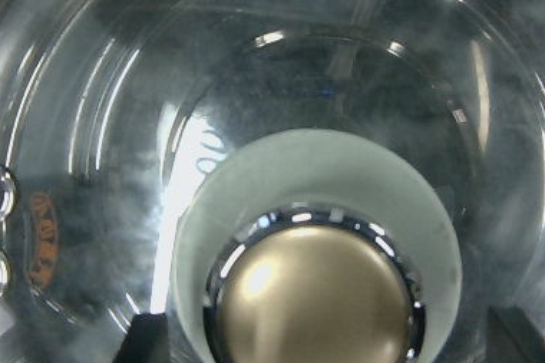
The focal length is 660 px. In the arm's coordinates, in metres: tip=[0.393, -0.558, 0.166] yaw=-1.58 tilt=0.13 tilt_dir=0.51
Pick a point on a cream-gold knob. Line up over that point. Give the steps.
Cream-gold knob: pixel (314, 303)
Going straight down, the gripper lands at: (324, 336)
Error right in the picture ≈ -0.002 m
Error up in the picture ≈ 0.017 m
Picture right, in the arm's axes = (cos(yaw), sin(yaw)) = (cos(-1.58), sin(-1.58)) = (-0.009, -1.000)
Picture up, in the arm's axes = (-sin(yaw), cos(yaw)) = (1.000, -0.009)
Move = error right · picture right + error up · picture up = -0.002 · (-0.009, -1.000) + 0.017 · (1.000, -0.009) = (0.017, 0.002) m
Target = tip + move = (0.393, -0.558) + (0.017, 0.002) = (0.410, -0.556) m
Distance to move = √(0.017² + 0.002²) = 0.017 m
Lined up to begin with (within 0.02 m)? 0.017 < 0.02, so yes
